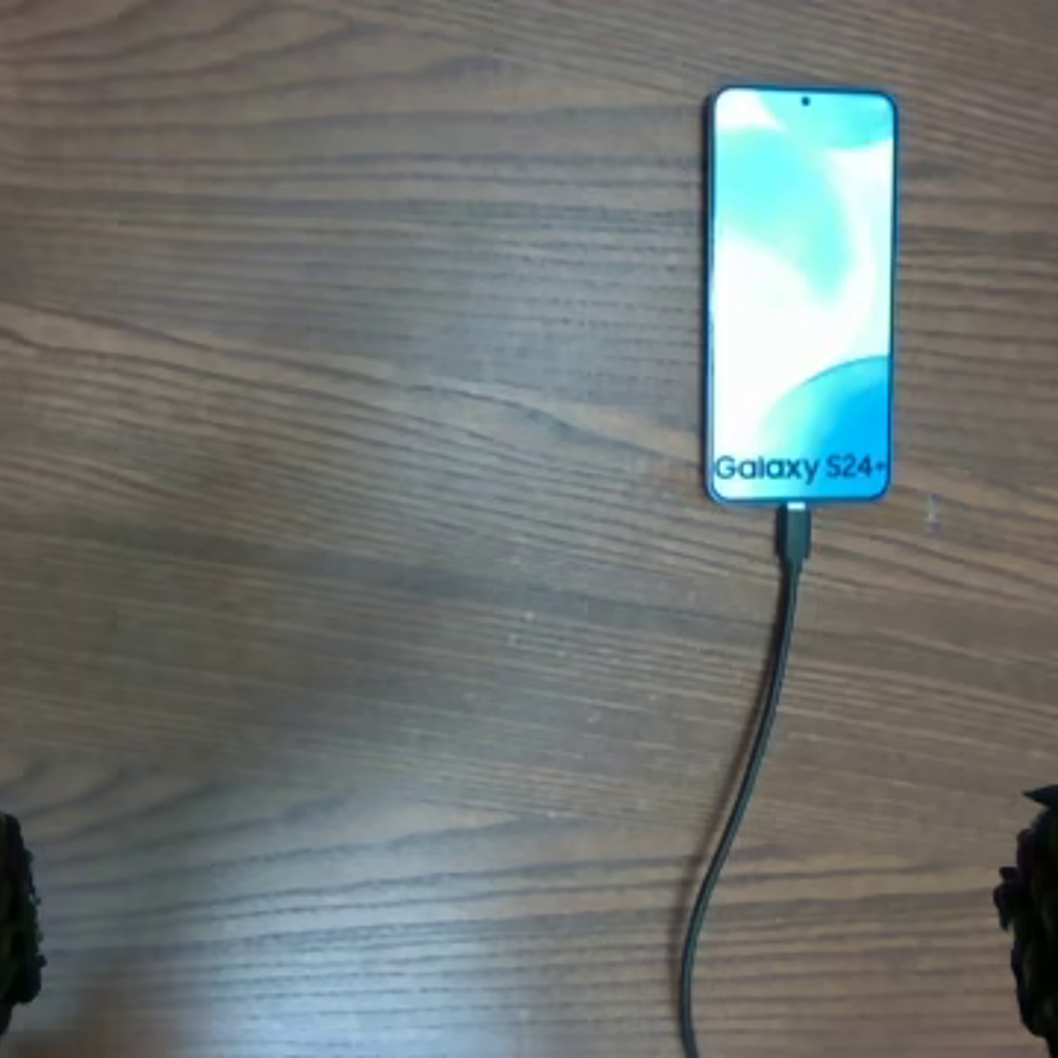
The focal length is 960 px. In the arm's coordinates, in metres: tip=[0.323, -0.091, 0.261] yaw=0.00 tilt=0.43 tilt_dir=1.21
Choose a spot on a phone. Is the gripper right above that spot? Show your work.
Phone: pixel (803, 142)
Spot straight below the gripper: (378, 576)
Gap right in the image ~ 0.159 m
Gap up in the image ~ 0.166 m
Image right, in the arm's axes = (cos(yaw), sin(yaw)) = (cos(0.00), sin(0.00)) = (1.000, 0.000)
Image up, in the arm's axes = (-sin(yaw), cos(yaw)) = (0.000, 1.000)
Move = gap right * image right + gap up * image up = 0.159 * (1.000, 0.000) + 0.166 * (0.000, 1.000) = (0.159, 0.166) m
New position = tip + move = (0.323, -0.091) + (0.159, 0.166) = (0.482, 0.075) m
Distance to move = sqrt(0.159**2 + 0.166**2) = 0.230 m
Lined up (within 0.02 m)? 0.230 >= 0.02, so no
